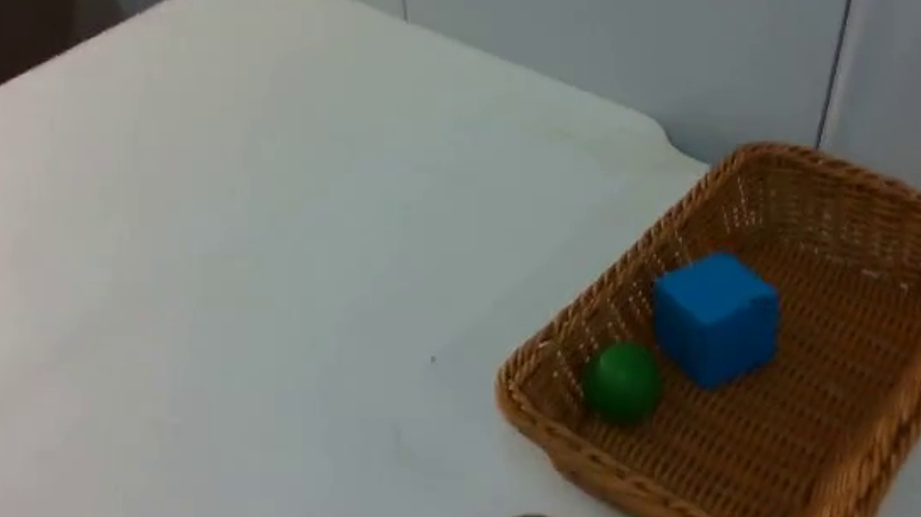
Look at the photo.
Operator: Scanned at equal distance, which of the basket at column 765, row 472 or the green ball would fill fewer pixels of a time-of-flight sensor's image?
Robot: the green ball
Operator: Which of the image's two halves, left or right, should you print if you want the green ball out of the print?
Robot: left
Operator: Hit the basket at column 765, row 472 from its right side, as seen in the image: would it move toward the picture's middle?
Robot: yes
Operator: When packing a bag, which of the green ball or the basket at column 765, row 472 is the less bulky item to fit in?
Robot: the green ball
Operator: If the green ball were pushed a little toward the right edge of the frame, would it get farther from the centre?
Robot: yes
